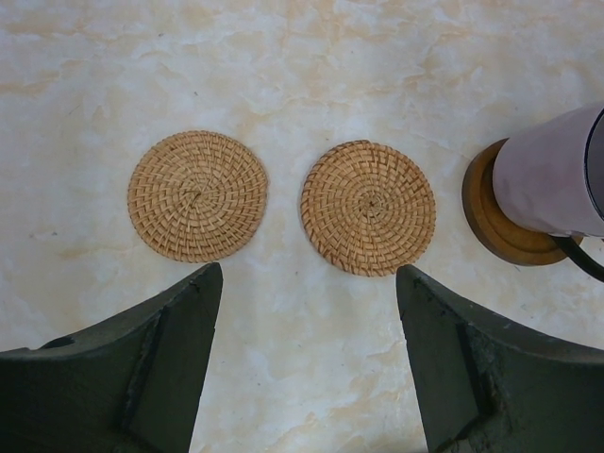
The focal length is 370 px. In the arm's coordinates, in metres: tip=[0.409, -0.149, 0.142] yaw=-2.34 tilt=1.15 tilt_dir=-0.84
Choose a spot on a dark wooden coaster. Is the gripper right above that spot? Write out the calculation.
Dark wooden coaster: at (495, 222)
Spot straight below the gripper: (286, 299)
Gap right in the picture ≈ 0.166 m
Gap up in the picture ≈ 0.062 m
Picture right, in the arm's axes = (cos(yaw), sin(yaw)) = (cos(-2.34), sin(-2.34)) = (-0.696, -0.718)
Picture up, in the arm's axes = (-sin(yaw), cos(yaw)) = (0.718, -0.696)
Move = gap right × picture right + gap up × picture up = 0.166 × (-0.696, -0.718) + 0.062 × (0.718, -0.696) = (-0.071, -0.162) m
New position = tip + move = (0.409, -0.149) + (-0.071, -0.162) = (0.338, -0.311) m
Distance to move = √((-0.071)² + (-0.162)²) = 0.177 m
Lined up (within 0.02 m)? 0.177 ≥ 0.02, so no
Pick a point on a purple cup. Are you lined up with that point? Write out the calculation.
Purple cup: at (552, 184)
Spot straight below the gripper: (286, 299)
Gap right in the picture ≈ 0.164 m
Gap up in the picture ≈ 0.069 m
Picture right, in the arm's axes = (cos(yaw), sin(yaw)) = (cos(-2.34), sin(-2.34)) = (-0.696, -0.718)
Picture up, in the arm's axes = (-sin(yaw), cos(yaw)) = (0.718, -0.696)
Move = gap right × picture right + gap up × picture up = 0.164 × (-0.696, -0.718) + 0.069 × (0.718, -0.696) = (-0.065, -0.166) m
New position = tip + move = (0.409, -0.149) + (-0.065, -0.166) = (0.344, -0.315) m
Distance to move = √((-0.065)² + (-0.166)²) = 0.178 m
Lined up (within 0.02 m)? 0.178 ≥ 0.02, so no
